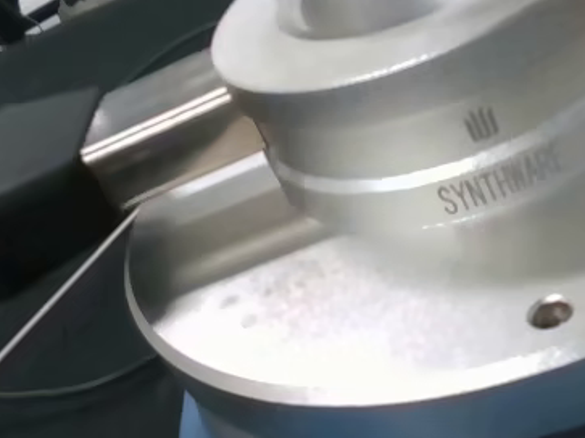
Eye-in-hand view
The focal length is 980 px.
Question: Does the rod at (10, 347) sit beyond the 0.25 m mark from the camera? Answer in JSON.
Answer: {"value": true}

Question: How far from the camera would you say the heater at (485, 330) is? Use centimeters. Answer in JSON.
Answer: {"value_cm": 12}

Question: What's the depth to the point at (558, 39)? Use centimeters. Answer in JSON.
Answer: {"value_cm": 13}

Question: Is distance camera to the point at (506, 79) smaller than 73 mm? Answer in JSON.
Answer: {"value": false}

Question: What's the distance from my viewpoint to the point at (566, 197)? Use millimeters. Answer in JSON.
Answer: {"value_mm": 137}

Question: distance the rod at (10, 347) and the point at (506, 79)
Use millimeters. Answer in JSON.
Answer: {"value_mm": 267}

